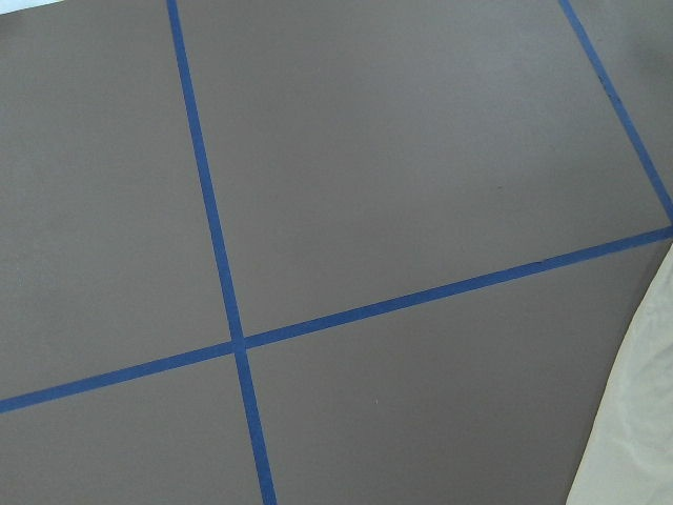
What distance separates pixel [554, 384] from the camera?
395 mm
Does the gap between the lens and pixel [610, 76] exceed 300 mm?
yes
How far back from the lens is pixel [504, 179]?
448 mm
